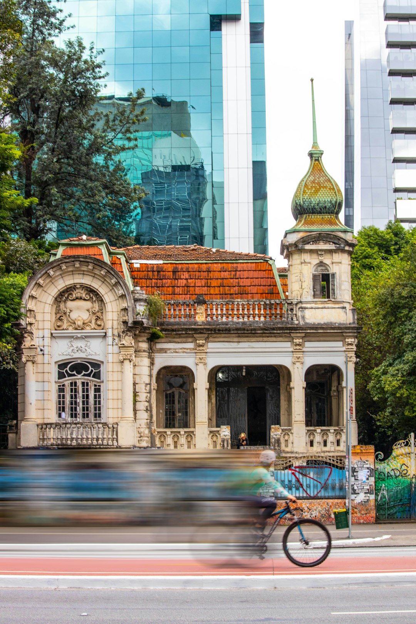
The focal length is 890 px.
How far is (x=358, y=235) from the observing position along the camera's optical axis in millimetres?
53938

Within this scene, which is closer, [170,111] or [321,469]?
[321,469]

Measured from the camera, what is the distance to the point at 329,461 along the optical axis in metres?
28.5

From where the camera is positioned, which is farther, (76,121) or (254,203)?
(254,203)

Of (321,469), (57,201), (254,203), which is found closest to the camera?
(321,469)

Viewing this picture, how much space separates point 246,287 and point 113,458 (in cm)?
1972

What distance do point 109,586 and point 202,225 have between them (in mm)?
57919

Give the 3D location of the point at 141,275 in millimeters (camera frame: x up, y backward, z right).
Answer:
(1403, -33906, -2550)

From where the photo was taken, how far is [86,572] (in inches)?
572

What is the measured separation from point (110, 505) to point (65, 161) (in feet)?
112

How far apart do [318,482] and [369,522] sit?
1.93 metres

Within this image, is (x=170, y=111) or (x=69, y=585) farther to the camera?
(x=170, y=111)

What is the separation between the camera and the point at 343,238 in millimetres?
32219

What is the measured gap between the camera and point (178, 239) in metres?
69.1

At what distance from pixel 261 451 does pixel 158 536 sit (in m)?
2.36

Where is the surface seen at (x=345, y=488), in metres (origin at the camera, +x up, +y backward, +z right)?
(-5.27, -26.47, 4.10)

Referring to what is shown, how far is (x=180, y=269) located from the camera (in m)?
34.3

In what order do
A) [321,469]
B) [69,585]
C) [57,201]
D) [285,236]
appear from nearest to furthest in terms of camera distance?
[69,585]
[321,469]
[285,236]
[57,201]

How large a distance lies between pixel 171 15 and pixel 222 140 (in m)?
11.9

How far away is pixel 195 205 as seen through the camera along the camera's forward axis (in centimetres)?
7006

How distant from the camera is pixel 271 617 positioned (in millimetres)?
11680

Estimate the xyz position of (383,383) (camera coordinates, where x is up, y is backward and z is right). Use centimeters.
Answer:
(-259, -3219, 637)

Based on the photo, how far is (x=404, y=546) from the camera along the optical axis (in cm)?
2211
